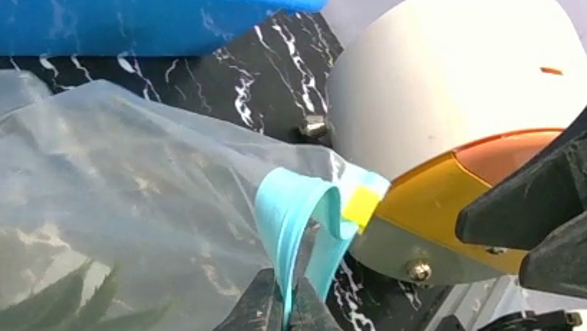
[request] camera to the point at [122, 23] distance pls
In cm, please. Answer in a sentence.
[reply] Along the camera's viewing axis, the point at [122, 23] is 43.8 cm out.
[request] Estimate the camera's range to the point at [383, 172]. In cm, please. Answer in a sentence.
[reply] Judging by eye, the point at [383, 172] is 47.6 cm from the camera.
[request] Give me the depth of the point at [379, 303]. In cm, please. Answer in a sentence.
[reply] Measured from the camera, the point at [379, 303] is 59.3 cm away.
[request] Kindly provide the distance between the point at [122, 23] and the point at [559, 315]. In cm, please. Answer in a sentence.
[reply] The estimated distance from the point at [559, 315] to the point at [122, 23] is 41.0 cm.
